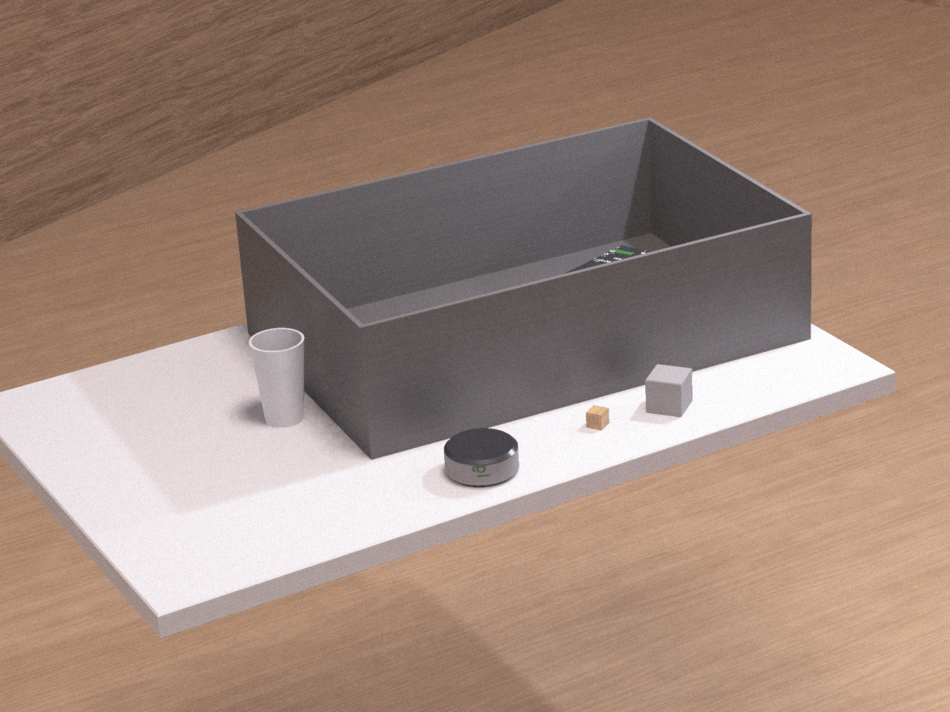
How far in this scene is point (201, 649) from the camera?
4.002m

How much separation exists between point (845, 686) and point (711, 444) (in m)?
1.086

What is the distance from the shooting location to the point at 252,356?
287.6 cm

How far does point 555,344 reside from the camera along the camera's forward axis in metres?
2.875

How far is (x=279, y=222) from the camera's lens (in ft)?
10.178

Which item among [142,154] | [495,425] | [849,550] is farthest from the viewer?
[142,154]

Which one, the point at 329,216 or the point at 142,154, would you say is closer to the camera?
the point at 329,216

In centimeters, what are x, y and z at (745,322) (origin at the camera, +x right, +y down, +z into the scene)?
(33.1, -4.1, 298.8)

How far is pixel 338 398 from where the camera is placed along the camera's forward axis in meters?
2.878

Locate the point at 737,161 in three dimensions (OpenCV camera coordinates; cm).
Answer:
(62.4, -46.2, 579.3)

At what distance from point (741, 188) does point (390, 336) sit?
22.76 inches

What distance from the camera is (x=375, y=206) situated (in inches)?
124.21

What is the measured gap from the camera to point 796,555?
4.163 metres

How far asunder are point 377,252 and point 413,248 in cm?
5.2

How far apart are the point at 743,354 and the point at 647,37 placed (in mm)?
3741

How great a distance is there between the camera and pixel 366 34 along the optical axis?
6.360 metres

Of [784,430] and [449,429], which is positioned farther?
[784,430]
